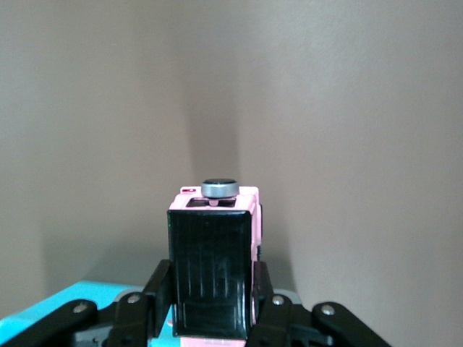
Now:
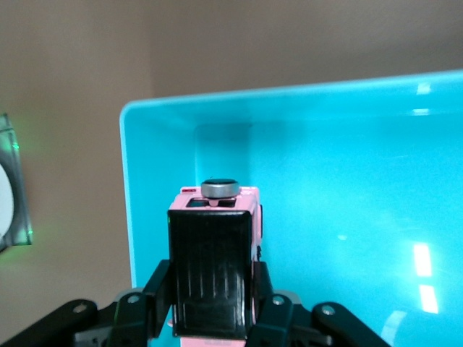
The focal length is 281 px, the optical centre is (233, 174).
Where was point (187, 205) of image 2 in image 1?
moved
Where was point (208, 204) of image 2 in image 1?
moved
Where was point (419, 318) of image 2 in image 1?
out of view
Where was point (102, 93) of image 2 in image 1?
out of view
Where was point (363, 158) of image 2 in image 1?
hidden
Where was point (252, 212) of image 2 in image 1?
moved
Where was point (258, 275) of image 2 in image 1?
on the gripper
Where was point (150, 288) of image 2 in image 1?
on the gripper
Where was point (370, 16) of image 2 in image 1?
hidden
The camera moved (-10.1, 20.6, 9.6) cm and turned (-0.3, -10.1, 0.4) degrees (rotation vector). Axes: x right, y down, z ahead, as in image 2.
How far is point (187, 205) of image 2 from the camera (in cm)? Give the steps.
Match in image 1: it moved, so can't triangulate
Estimated depth ~ 14.5 cm
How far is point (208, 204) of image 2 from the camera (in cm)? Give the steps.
Match in image 1: it moved, so can't triangulate
Estimated depth ~ 15.0 cm
